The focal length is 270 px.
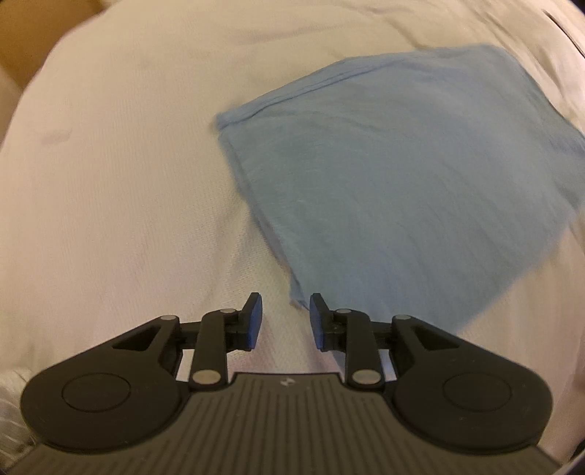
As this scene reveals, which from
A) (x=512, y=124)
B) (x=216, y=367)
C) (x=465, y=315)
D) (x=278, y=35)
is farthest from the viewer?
(x=278, y=35)

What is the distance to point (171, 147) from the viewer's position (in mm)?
220

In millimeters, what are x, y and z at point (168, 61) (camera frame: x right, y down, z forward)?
(-156, -222, 268)

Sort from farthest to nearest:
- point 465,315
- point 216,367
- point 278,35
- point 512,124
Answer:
point 278,35 → point 512,124 → point 465,315 → point 216,367

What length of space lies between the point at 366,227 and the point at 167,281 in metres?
0.143

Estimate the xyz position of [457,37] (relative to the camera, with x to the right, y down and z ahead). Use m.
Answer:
(0.246, -0.296, 0.265)

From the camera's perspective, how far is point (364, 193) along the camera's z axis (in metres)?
0.185

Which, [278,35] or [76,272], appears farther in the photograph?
[278,35]

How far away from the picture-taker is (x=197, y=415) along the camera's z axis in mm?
47

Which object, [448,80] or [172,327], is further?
[448,80]

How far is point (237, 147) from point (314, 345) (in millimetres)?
158

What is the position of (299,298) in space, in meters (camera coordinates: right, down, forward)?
(0.005, 0.039, 0.169)

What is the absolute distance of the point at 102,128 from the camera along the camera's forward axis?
0.789 ft

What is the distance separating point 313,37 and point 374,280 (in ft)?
0.952

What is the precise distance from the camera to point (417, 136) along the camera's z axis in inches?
7.83

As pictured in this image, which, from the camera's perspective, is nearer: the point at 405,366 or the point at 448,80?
the point at 405,366

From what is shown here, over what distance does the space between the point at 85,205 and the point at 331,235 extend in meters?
0.230

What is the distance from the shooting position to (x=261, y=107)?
22.0cm

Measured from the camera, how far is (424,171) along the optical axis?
18.5 cm

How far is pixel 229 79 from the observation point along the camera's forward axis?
9.68 inches

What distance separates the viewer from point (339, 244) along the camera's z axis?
176mm

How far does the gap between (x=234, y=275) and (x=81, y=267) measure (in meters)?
0.149

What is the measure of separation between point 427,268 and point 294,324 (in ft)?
0.311
